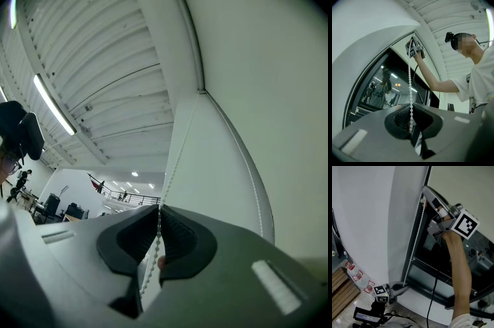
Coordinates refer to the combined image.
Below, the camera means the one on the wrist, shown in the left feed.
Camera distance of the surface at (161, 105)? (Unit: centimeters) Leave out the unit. 101.9
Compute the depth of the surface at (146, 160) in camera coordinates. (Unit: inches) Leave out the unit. 70.7
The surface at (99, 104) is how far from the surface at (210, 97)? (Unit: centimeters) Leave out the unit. 139.2
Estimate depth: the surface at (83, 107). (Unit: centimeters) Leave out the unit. 109.4
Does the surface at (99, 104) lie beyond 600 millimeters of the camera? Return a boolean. true
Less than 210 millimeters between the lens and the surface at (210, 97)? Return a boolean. false
